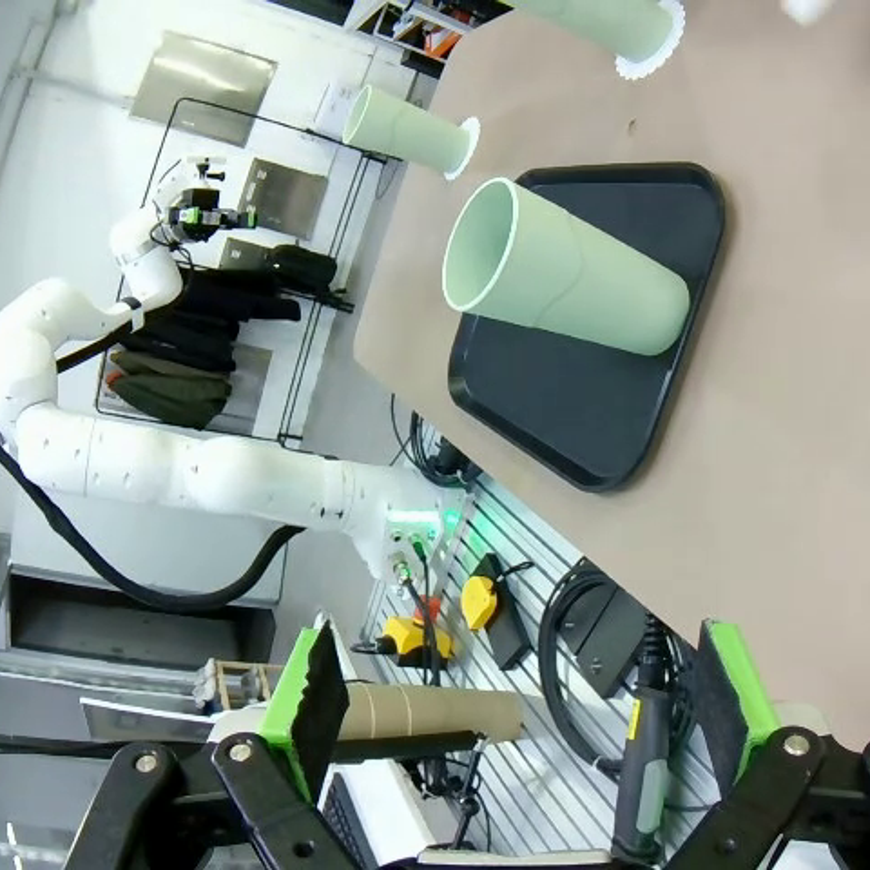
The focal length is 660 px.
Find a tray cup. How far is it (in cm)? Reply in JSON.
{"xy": [562, 272], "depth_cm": 36.8}
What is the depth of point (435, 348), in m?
0.76
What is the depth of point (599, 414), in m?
0.50
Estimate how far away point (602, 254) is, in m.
0.38
